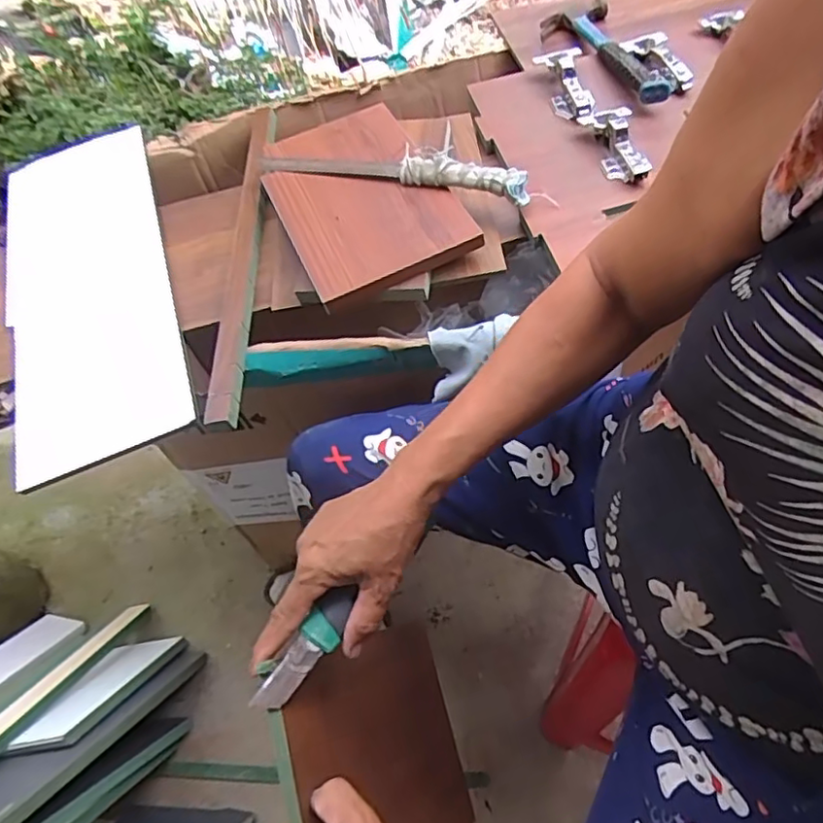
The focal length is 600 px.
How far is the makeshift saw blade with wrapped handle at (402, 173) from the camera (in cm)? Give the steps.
Endpoints: (264, 158), (529, 194)
Real size ≈ 28.5 cm
Apparent size = √((529 − 264)² + (194 − 158)²) = 267 px
Depth = focal length × real size / apparent size = 600 × 28.5 / 267 = 64.0 cm
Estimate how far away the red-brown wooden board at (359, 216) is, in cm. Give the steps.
Endpoints: (325, 123), (405, 281)
Real size ≈ 18.8 cm
Apparent size = √((405 − 325)² + (281 − 123)²) = 177 px
Depth = focal length × real size / apparent size = 600 × 18.8 / 177 = 63.7 cm
